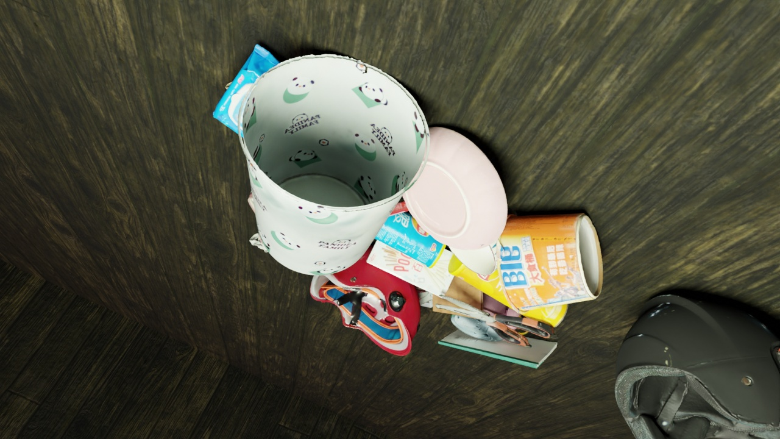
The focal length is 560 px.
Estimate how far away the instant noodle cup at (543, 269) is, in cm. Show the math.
Edge pixels: (497, 264), (602, 264)
Physical span parallel to the image plane ~ 15.3 cm
Span in the image = 602 - 497 = 105 px
Depth = focal length * physical span / span in the image = 560 * 15.3 / 105 = 81.6 cm
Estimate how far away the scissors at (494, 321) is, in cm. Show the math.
Edge pixels: (437, 307), (551, 336)
Physical span parallel to the image plane ~ 21.3 cm
Span in the image = sqrt((551 - 437)**2 + (336 - 307)**2) = 118 px
Depth = focal length * physical span / span in the image = 560 * 21.3 / 118 = 101.1 cm
